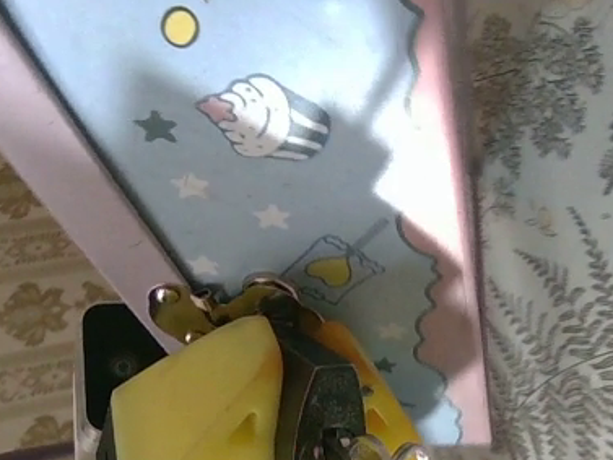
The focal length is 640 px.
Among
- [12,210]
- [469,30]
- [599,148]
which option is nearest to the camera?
[599,148]

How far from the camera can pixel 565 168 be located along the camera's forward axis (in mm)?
199

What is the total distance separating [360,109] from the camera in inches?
3.78

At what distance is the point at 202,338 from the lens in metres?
0.12

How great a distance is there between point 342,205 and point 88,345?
11.8cm

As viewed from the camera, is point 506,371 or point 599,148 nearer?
point 599,148

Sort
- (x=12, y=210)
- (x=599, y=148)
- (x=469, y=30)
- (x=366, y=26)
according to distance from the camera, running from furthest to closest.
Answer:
(x=12, y=210) → (x=469, y=30) → (x=599, y=148) → (x=366, y=26)

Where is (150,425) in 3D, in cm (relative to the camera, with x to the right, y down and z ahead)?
(-2.7, 3.4, 11.3)

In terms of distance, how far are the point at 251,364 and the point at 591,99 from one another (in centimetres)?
13.3

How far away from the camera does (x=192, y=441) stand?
0.10 metres

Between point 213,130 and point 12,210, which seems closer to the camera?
point 213,130

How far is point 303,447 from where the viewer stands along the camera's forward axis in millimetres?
104

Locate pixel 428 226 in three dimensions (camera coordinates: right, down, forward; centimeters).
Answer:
(2.2, -0.1, 11.1)

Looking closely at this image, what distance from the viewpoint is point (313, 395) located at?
10.3 cm

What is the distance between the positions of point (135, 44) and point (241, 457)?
0.217ft

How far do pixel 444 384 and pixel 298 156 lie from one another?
0.226 ft

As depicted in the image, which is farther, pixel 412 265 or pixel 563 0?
pixel 563 0

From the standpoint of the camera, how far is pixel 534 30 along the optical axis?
0.20 m

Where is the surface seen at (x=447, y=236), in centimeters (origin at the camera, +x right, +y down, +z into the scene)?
(2.6, 0.1, 11.3)

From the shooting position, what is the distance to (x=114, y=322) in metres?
0.20

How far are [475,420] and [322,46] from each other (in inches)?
4.02

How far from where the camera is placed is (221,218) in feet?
0.38

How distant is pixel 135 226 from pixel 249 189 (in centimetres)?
2.3
